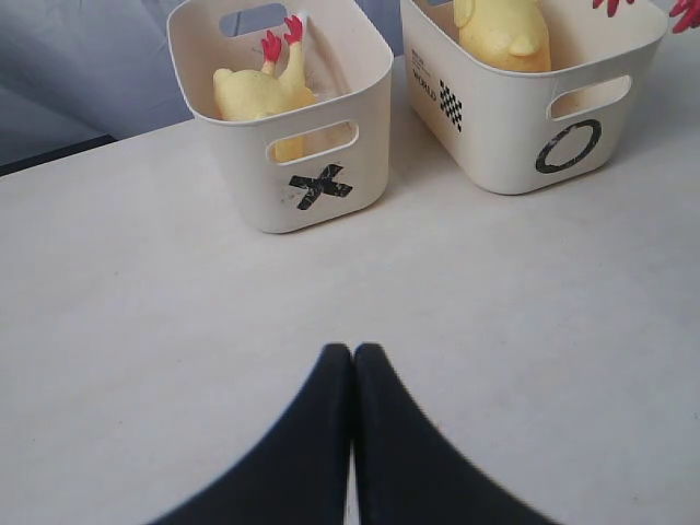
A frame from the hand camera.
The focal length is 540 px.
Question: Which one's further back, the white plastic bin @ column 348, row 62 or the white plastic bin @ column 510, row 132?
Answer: The white plastic bin @ column 348, row 62.

